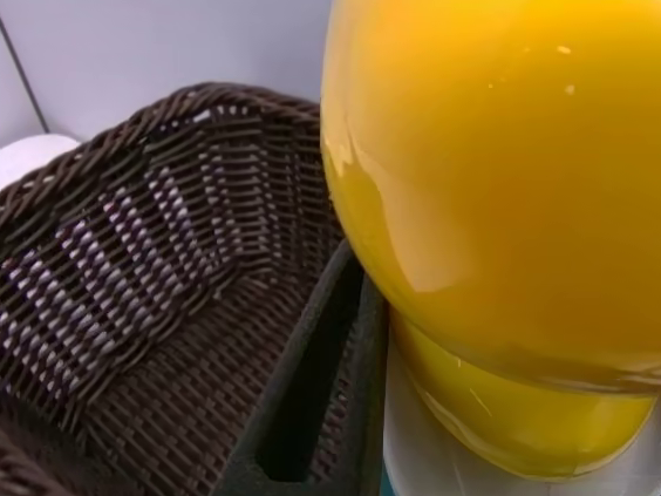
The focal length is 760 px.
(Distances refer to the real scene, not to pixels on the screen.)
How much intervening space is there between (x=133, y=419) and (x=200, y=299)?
0.237ft

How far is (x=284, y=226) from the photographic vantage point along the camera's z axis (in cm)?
40.3

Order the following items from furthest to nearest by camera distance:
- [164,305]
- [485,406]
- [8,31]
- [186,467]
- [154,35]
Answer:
[8,31] → [154,35] → [164,305] → [186,467] → [485,406]

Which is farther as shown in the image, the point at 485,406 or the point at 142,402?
the point at 142,402

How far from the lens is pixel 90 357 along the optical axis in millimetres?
365

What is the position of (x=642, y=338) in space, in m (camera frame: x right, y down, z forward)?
(0.027, 0.008, 0.063)

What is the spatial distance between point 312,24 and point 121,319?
0.534ft

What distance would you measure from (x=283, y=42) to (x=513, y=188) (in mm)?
320

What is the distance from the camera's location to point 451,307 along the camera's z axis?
0.230ft

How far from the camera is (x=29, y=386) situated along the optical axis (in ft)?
1.123

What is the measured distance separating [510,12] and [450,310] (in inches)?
1.10

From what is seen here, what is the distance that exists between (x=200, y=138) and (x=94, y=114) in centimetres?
18.5

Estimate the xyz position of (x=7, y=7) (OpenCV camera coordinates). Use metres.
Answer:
(-0.202, -0.153, 0.532)

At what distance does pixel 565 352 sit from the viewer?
0.218ft

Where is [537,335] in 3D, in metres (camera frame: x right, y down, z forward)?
(0.019, 0.008, 0.066)

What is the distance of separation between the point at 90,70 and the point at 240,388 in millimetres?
252

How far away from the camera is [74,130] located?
22.61 inches

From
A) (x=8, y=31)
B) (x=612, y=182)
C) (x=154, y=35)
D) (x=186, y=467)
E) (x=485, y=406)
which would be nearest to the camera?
(x=612, y=182)

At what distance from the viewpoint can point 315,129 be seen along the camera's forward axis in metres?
0.356

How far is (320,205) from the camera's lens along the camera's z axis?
0.379m

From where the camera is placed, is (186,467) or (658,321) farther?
(186,467)

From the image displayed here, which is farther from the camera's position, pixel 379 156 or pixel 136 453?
pixel 136 453

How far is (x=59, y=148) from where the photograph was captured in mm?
574
